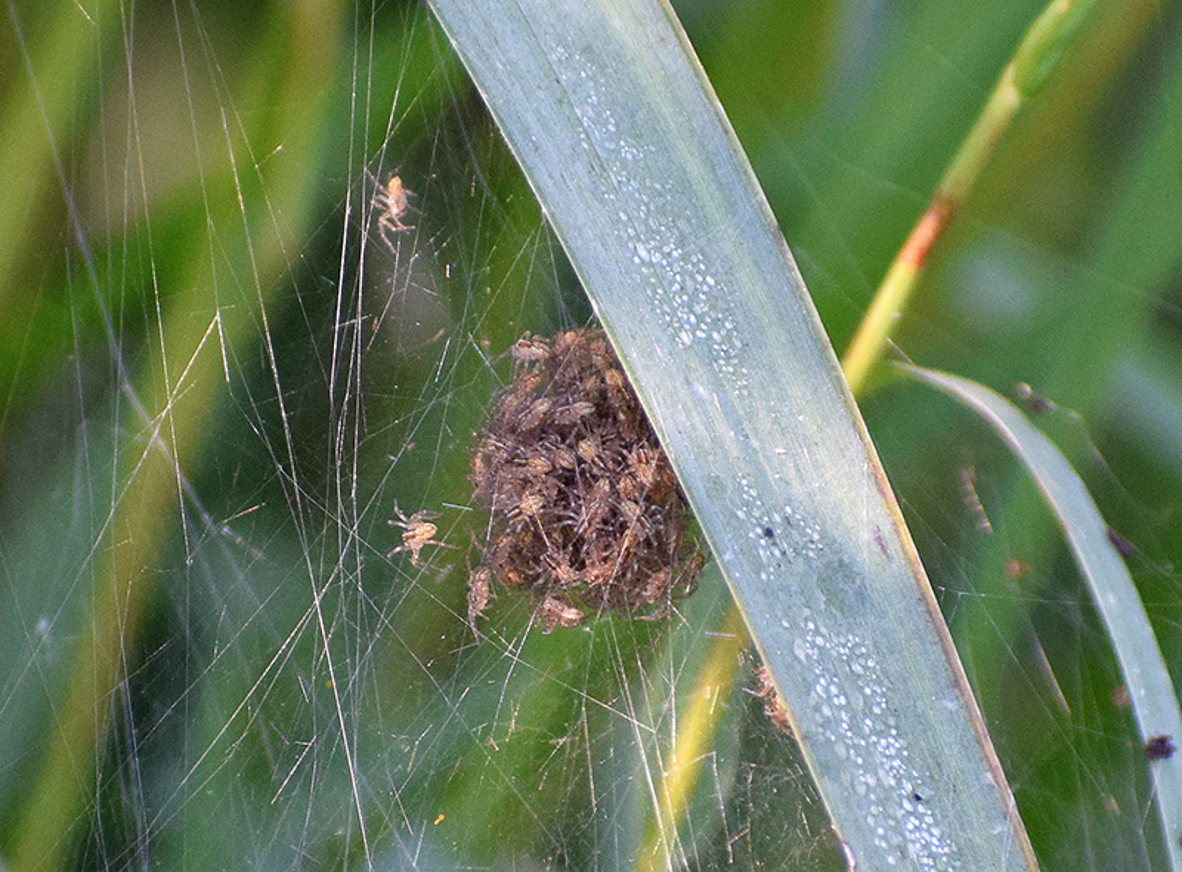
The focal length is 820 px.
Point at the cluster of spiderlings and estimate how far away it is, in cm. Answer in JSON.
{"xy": [578, 489], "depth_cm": 4.6}
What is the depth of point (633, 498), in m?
0.046
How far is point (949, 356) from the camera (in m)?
0.051
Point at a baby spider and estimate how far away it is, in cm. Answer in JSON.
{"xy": [392, 209], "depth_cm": 4.9}
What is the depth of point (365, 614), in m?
0.050
